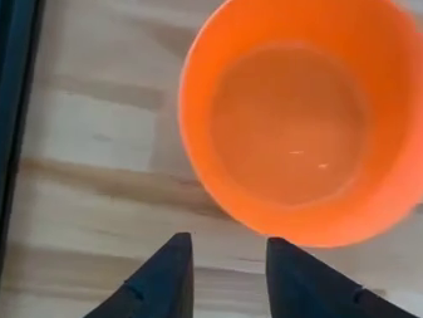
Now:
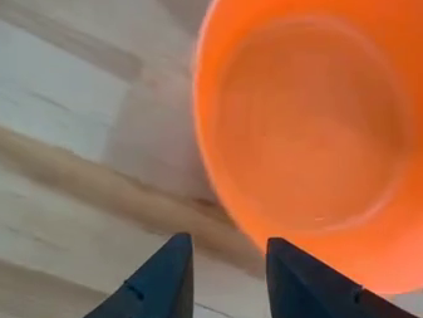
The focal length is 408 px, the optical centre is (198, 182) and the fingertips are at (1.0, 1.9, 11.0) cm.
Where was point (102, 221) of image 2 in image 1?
[161, 213]
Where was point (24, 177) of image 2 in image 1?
[101, 195]
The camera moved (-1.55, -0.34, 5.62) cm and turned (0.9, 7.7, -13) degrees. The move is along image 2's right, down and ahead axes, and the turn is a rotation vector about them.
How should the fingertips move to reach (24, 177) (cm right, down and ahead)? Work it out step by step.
In image 1: (101, 195)
Lens distortion: small, but the parallax is too slight for a reliable depth
Depth ≈ 14.7 cm
Right of the camera = (x - centre x) * depth / focal length = (24 - 198) * 14.7 / 408 = -6.3 cm
Down from the camera = (y - centre y) * depth / focal length = (177 - 182) * 14.7 / 408 = -0.2 cm
From the fingertips = (right, down, depth) - fingertips = (-6.3, -0.2, 14.7) - (1.0, 1.9, 11.0) = (-7.3, -2.1, 3.7) cm
Between the fingers? no
